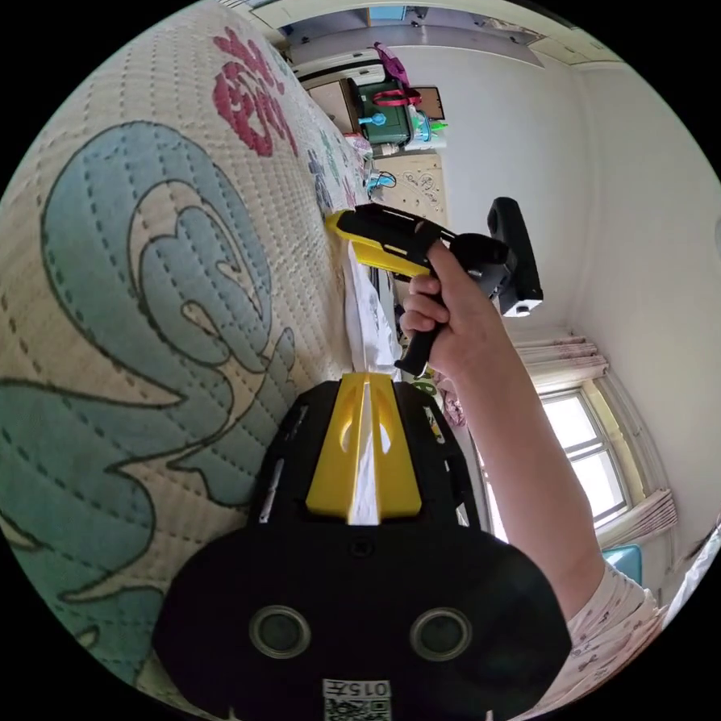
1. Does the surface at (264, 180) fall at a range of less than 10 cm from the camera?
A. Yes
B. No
B.
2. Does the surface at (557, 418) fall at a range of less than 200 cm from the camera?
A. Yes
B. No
B.
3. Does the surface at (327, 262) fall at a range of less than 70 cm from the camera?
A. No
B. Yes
B.
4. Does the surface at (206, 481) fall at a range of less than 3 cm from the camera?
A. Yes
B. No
B.
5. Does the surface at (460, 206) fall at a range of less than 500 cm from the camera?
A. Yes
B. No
A.
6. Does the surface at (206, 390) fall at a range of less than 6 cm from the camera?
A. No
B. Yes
A.
